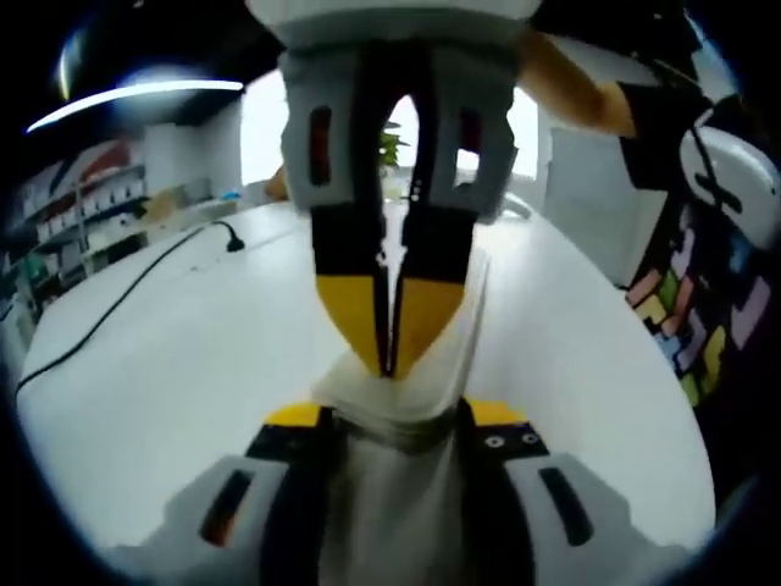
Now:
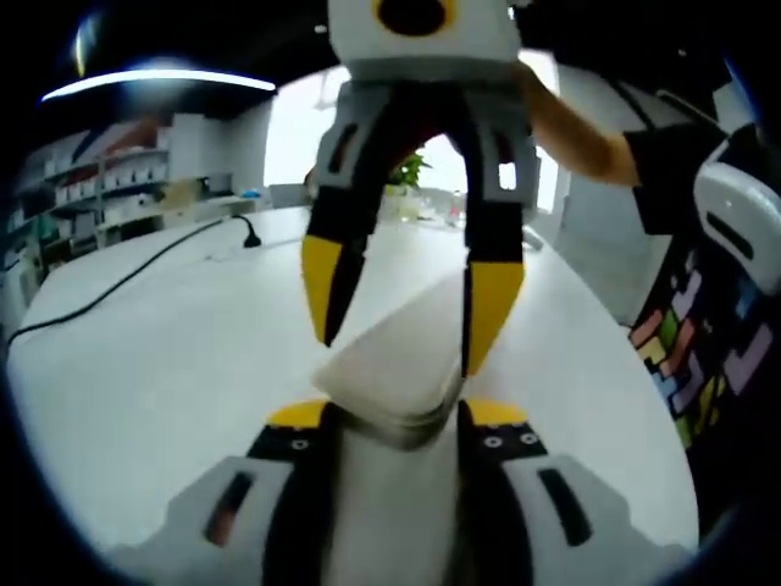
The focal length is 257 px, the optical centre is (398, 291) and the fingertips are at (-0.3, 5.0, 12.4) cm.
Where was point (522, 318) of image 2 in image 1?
[517, 295]
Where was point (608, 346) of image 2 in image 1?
[608, 317]
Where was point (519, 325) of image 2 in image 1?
[517, 303]
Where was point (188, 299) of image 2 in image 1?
[177, 318]
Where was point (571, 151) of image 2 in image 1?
[563, 100]
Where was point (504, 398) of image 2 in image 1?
[507, 385]
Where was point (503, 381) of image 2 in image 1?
[504, 366]
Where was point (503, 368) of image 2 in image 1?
[503, 352]
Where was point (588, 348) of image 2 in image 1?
[590, 321]
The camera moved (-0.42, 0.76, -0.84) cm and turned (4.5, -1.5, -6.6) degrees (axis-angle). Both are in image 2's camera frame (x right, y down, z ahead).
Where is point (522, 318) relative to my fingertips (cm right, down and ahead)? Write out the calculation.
Match in image 1: (517, 295)
Lens distortion: too large to triangulate
Estimated depth ~ 24.9 cm
Right of the camera ~ 13.3 cm
Down from the camera ~ 2.8 cm
Offset = (right, down, depth) - fingertips = (13.3, 2.8, 24.9) - (-0.3, 5.0, 12.4) = (13.6, -2.2, 12.5) cm
Between the fingers? no
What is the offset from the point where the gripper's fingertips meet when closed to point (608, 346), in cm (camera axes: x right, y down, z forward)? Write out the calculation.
Match in image 1: (608, 317)
Lens distortion: too large to triangulate
Estimated depth ~ 19.9 cm
Right of the camera ~ 22.3 cm
Down from the camera ~ 5.8 cm
Offset = (right, down, depth) - fingertips = (22.3, 5.8, 19.9) - (-0.3, 5.0, 12.4) = (22.6, 0.8, 7.5) cm
Between the fingers? no
